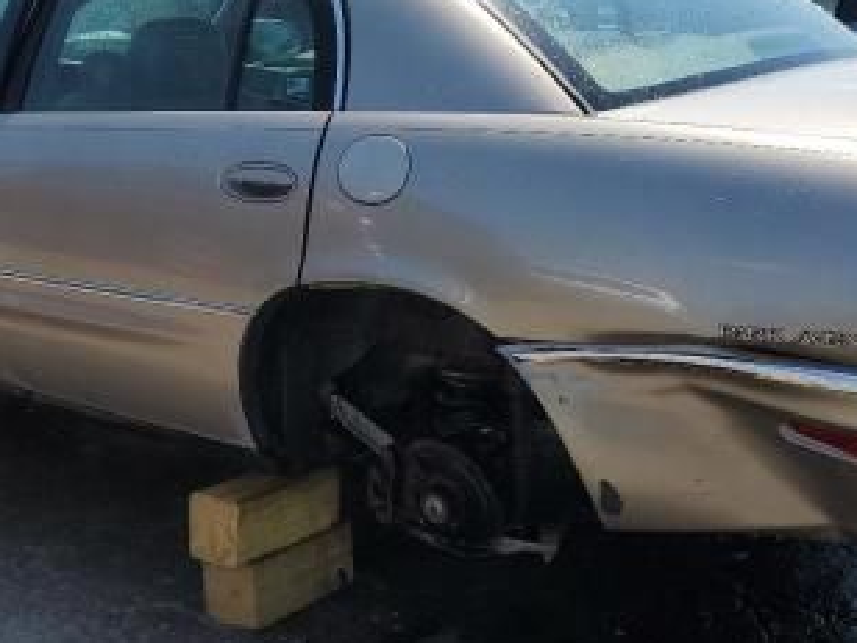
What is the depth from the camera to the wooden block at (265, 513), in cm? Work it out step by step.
Opposite edges: (188, 535), (341, 493)
True size across the line of sight ≈ 37.8 cm
Apparent size = √((341 − 188)² + (535 − 493)²) = 159 px
Focal length ≈ 1420 px
Depth = focal length × true size / apparent size = 1420 × 37.8 / 159 = 337.6 cm
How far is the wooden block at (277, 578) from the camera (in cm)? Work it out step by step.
Opposite edges: (203, 606), (353, 562)
True size across the line of sight ≈ 37.9 cm
Apparent size = √((353 − 203)² + (606 − 562)²) = 156 px
Depth = focal length × true size / apparent size = 1420 × 37.9 / 156 = 345.0 cm
